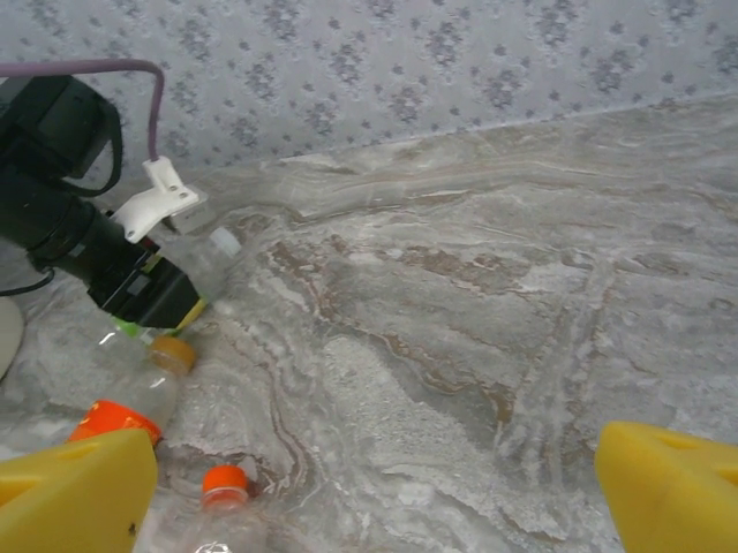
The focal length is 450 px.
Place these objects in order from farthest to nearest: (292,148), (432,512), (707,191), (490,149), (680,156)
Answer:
(292,148)
(490,149)
(680,156)
(707,191)
(432,512)

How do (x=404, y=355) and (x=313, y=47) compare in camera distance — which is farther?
(x=313, y=47)

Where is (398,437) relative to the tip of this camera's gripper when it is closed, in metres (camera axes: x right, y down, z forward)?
(0.019, 0.082, 0.236)

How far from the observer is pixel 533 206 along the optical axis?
43.8cm

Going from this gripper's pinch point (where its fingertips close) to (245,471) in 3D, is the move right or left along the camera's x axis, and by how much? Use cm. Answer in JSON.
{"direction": "left", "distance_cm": 9.8}

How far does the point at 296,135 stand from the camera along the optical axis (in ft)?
2.034

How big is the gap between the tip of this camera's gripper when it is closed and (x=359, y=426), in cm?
26.2

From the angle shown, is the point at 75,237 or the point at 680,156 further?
the point at 680,156

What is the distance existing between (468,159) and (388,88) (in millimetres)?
136

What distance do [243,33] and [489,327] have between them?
0.436 m

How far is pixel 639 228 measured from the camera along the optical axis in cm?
38.9

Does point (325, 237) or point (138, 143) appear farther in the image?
point (138, 143)

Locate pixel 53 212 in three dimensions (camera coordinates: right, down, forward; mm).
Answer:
(-228, -46, 320)

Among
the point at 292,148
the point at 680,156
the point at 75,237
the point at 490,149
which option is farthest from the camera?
the point at 292,148

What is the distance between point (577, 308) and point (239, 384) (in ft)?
0.959

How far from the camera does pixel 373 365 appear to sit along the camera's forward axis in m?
0.374

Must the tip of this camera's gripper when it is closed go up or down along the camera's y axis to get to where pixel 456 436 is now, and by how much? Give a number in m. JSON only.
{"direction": "down", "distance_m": 0.077}

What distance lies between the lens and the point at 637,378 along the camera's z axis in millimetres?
310

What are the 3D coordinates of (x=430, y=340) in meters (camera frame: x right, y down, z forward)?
(0.050, 0.053, 0.374)

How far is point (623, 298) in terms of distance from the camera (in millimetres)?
350

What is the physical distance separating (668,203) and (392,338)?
0.896 feet

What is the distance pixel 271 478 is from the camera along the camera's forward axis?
335 mm

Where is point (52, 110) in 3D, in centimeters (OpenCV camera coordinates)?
(-22.2, -11.7, 31.1)

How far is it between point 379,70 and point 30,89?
35.2 centimetres

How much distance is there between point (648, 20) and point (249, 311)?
0.497 metres

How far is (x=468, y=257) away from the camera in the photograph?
1.378 feet

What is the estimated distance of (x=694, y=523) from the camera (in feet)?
0.219
